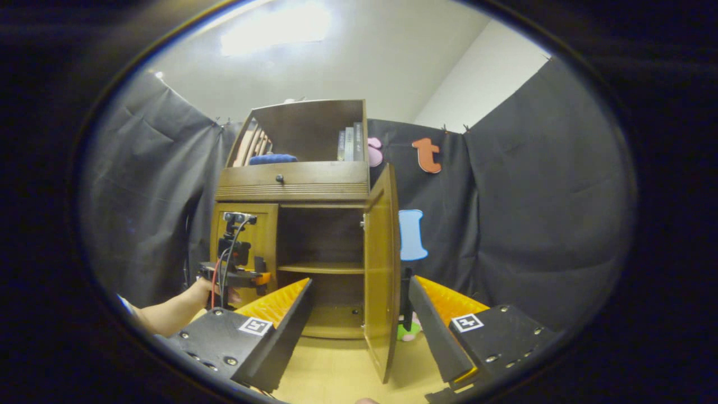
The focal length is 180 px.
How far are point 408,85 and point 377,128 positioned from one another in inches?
57.25

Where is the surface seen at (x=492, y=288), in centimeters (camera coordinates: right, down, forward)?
(76.1, 54.3, 72.4)

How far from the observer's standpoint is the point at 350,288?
80.2 cm

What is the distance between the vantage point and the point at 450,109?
1449 millimetres

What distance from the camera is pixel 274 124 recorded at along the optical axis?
32.48 inches

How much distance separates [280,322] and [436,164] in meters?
1.189

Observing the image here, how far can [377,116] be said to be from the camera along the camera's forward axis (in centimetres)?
245.5

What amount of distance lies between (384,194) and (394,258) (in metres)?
0.121

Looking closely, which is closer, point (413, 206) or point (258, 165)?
point (258, 165)

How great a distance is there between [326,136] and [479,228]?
3.744ft

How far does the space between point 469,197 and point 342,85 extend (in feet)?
6.892

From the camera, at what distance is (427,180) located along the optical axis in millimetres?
1032

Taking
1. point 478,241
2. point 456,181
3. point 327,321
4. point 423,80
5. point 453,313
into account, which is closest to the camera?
point 453,313

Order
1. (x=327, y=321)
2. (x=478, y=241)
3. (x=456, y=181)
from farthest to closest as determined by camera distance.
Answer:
(x=456, y=181), (x=478, y=241), (x=327, y=321)

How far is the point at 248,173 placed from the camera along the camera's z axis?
1.738 feet

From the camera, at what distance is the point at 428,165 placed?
3.459 feet

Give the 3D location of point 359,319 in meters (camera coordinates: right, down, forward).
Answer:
(-0.008, 0.537, 0.608)

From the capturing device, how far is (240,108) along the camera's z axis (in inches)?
72.09

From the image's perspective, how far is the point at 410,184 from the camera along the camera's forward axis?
101.6 cm

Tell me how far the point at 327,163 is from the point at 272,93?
2229 millimetres

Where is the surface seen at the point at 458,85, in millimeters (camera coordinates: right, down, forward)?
(1039, -1464, 1260)

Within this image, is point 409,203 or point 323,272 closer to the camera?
point 323,272

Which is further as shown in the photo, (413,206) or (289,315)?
(413,206)
